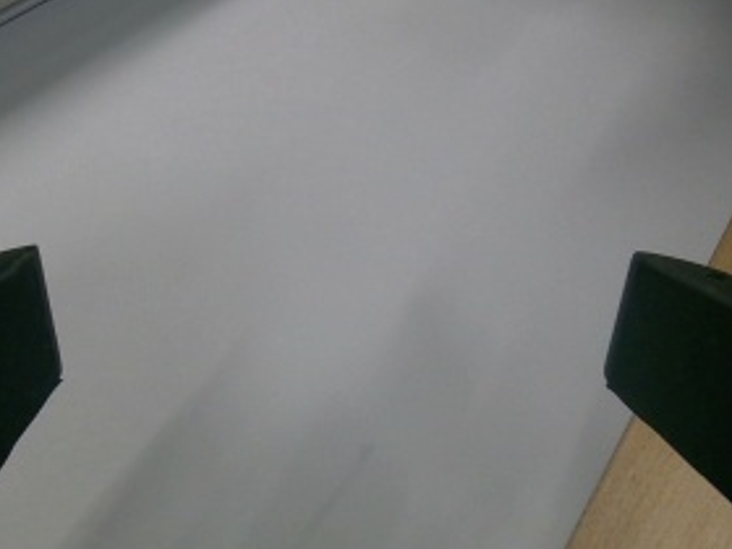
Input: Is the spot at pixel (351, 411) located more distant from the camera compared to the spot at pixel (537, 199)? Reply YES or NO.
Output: NO.
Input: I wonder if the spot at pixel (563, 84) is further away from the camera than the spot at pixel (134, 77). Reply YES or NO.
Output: YES.
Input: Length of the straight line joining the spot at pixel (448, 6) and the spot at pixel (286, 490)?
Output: 200 millimetres.
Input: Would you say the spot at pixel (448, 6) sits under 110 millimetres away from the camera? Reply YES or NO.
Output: NO.
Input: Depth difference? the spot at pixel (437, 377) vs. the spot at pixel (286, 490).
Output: 22 millimetres.
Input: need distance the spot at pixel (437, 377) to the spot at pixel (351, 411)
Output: 24 millimetres.
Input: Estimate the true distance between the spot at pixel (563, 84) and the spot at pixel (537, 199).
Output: 61 millimetres.
